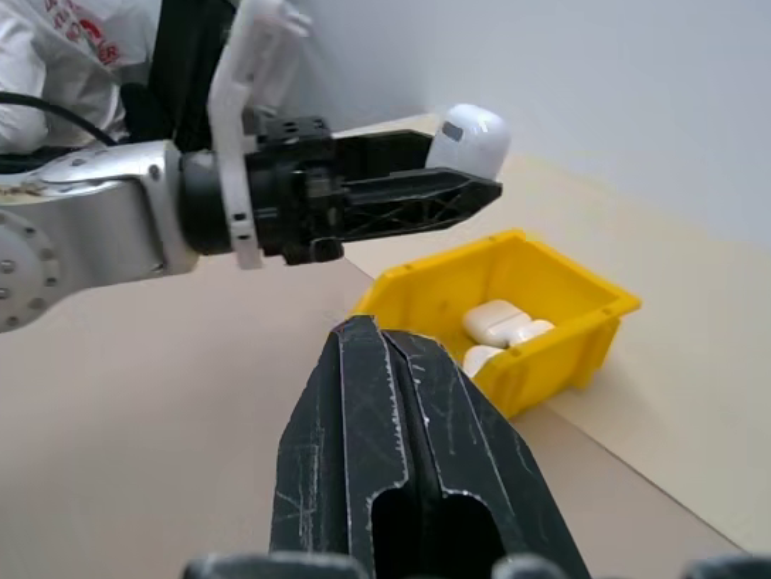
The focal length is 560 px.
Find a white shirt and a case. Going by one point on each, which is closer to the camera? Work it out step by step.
White shirt: pixel (26, 41), depth ≈ 103.9 cm
Case: pixel (469, 139), depth ≈ 24.6 cm
Depths: 24.6 < 103.9
Answer: case
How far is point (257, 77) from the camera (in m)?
0.22
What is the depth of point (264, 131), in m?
0.25
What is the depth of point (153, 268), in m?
0.25
